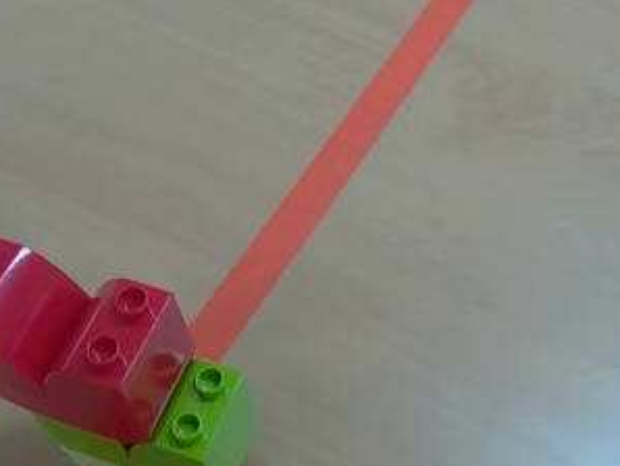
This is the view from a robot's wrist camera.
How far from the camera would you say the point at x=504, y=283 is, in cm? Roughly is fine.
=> 34
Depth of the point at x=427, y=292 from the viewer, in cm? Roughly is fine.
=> 34
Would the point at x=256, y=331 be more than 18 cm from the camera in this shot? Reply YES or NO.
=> YES
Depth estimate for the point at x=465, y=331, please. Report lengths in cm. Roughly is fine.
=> 33
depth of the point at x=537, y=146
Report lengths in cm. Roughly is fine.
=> 38
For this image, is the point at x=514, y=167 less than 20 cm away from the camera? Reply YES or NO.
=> NO
